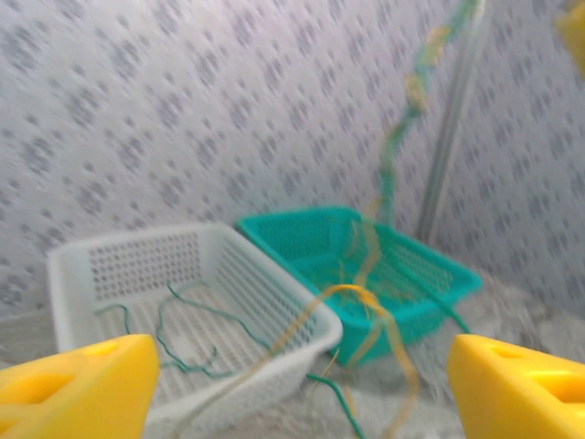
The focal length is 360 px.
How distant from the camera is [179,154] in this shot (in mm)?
573

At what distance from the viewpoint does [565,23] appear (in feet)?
0.51

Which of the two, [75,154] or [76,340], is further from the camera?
[75,154]

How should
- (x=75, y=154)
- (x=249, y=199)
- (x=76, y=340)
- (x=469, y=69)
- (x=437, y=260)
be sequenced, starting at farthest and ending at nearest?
(x=469, y=69)
(x=249, y=199)
(x=437, y=260)
(x=75, y=154)
(x=76, y=340)

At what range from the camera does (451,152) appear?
89.1cm

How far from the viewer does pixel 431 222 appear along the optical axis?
0.96 m

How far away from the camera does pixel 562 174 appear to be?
0.70m

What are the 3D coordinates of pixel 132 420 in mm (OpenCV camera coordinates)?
(-38, 47, 83)

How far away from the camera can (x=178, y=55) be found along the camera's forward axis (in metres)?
0.52

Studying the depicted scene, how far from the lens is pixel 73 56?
0.46 meters

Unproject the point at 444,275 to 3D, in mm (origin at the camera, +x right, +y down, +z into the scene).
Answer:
(236, 89, 572)

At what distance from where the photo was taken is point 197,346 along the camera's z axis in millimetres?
482

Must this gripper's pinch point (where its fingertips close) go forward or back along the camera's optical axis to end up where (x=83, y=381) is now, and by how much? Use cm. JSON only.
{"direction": "back", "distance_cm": 2.6}

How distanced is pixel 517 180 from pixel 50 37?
0.86 m

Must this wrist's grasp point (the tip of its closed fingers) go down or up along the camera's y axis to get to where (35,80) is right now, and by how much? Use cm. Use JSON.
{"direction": "up", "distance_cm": 20.9}

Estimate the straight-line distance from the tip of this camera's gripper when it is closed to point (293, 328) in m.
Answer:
0.37

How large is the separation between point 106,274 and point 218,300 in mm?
174

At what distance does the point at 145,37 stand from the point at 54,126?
0.17 metres

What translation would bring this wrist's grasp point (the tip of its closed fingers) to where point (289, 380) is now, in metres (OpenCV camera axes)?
(-0.010, 0.139, 0.297)

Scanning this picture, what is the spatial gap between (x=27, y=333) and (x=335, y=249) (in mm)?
544

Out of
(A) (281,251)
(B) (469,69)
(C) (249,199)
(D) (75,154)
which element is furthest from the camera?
(B) (469,69)

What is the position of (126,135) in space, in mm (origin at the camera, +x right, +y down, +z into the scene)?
(-249, -123, 522)

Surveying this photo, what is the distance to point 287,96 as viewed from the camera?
2.093 feet

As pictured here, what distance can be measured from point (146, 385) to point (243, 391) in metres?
0.29

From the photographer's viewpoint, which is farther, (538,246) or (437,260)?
(538,246)

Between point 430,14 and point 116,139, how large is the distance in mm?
669

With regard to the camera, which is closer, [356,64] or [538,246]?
[356,64]
